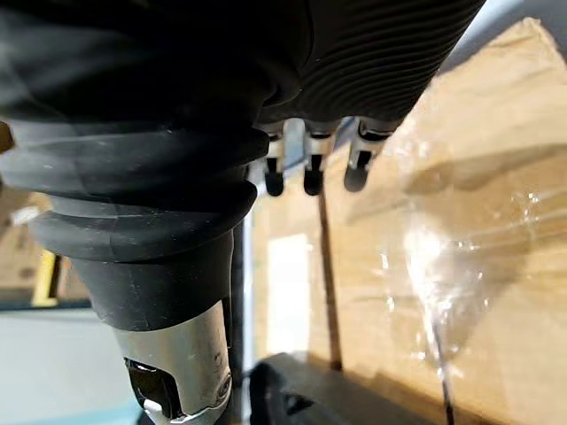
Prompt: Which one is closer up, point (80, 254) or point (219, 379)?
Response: point (80, 254)

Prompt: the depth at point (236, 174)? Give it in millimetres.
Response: 68 mm

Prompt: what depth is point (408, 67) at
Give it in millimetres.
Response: 79 mm

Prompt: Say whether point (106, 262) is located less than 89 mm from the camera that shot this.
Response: yes

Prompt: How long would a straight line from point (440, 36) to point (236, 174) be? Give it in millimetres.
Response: 65 mm

